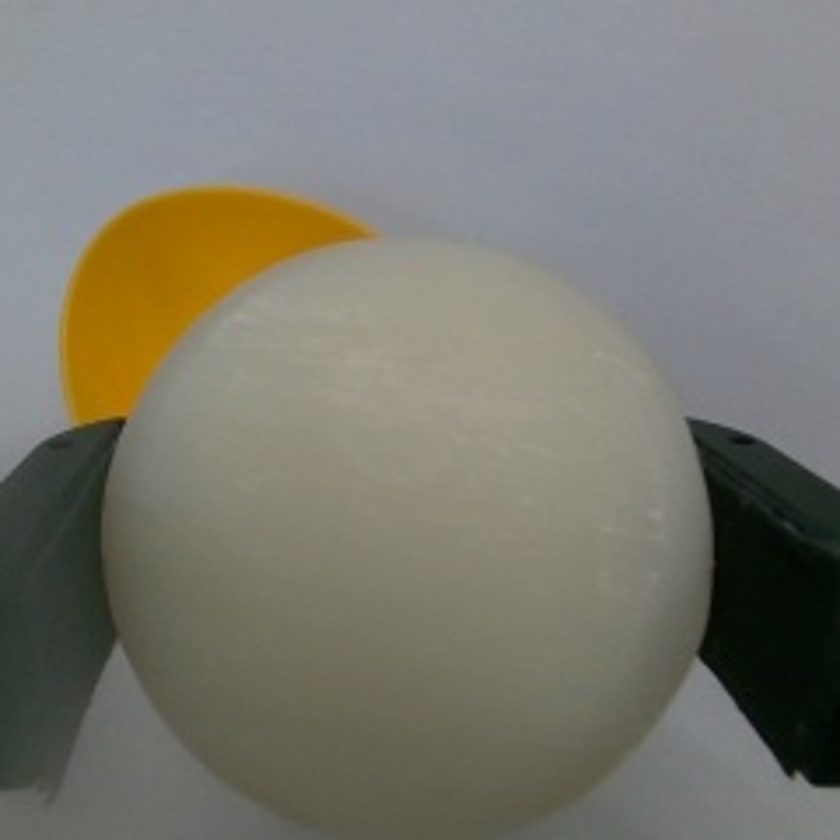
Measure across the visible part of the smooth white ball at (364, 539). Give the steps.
True span ≈ 6.3 cm
Opposite edges: (106, 539), (708, 539)
Span in the image = 708 - 106 = 602 px
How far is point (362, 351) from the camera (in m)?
0.075
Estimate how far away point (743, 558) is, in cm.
7.8
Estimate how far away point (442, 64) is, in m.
0.227
